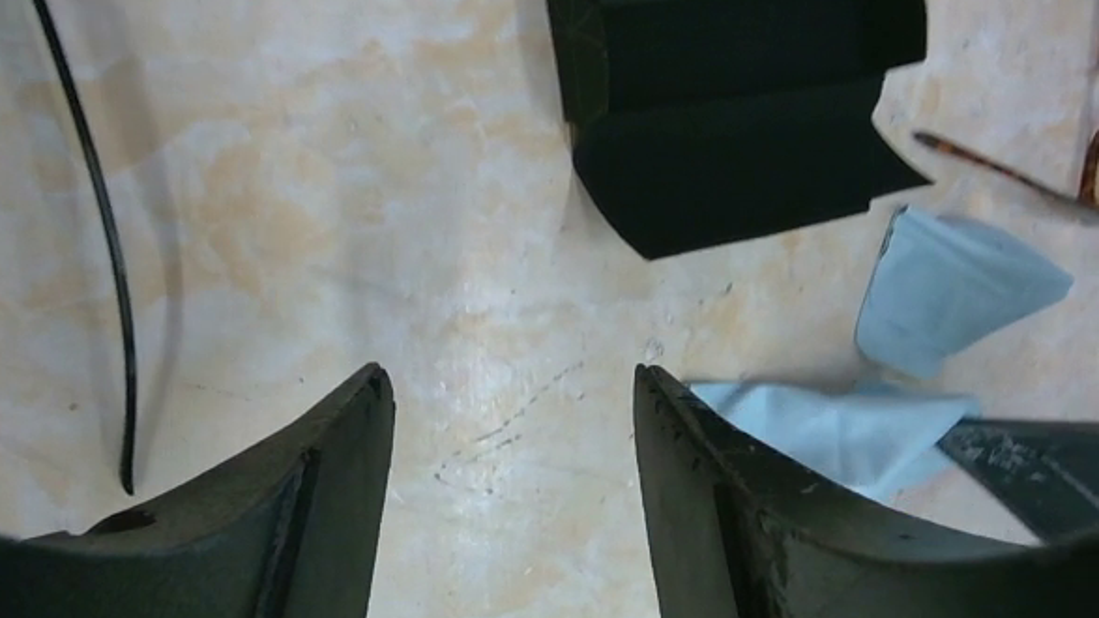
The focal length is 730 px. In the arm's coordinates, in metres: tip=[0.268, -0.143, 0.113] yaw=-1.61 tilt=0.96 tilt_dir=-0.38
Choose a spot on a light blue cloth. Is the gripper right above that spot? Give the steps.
Light blue cloth: at (955, 279)
Spot straight below the gripper: (389, 353)
Error right in the picture ≈ 0.271 m
Error up in the picture ≈ 0.025 m
Picture right, in the arm's axes = (cos(yaw), sin(yaw)) = (cos(-1.61), sin(-1.61)) = (-0.039, -0.999)
Picture up, in the arm's axes = (-sin(yaw), cos(yaw)) = (0.999, -0.039)
Move = error right × picture right + error up × picture up = 0.271 × (-0.039, -0.999) + 0.025 × (0.999, -0.039) = (0.014, -0.272) m
New position = tip + move = (0.268, -0.143) + (0.014, -0.272) = (0.282, -0.415) m
Distance to move = √(0.014² + (-0.272)²) = 0.272 m
Lined up (within 0.02 m)? 0.272 ≥ 0.02, so no
